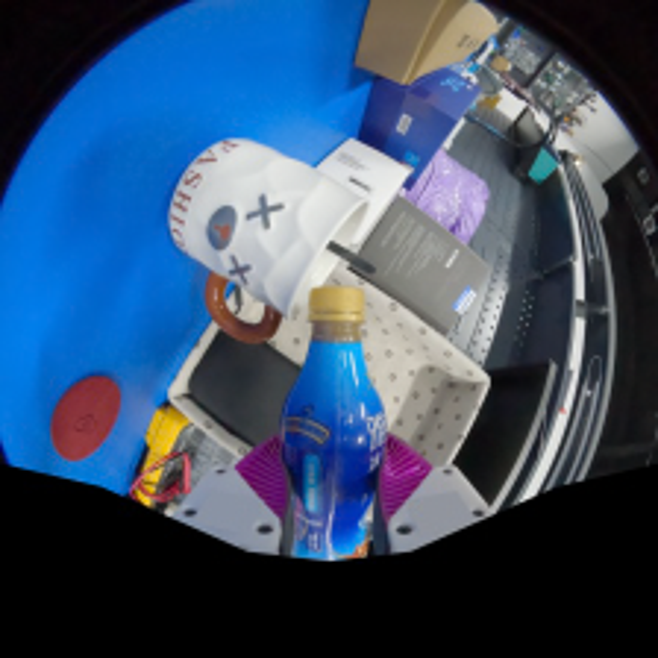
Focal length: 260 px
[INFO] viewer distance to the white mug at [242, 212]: 97 millimeters
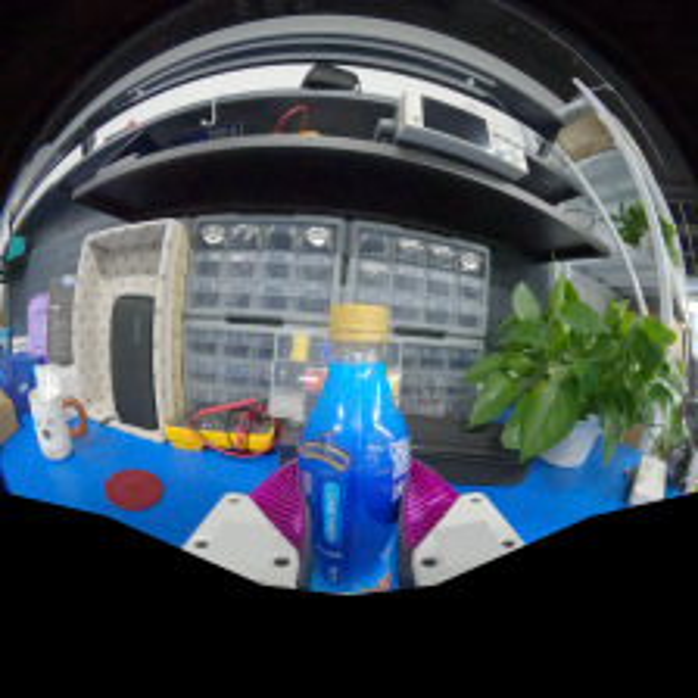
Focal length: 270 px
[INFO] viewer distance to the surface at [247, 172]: 341 millimeters
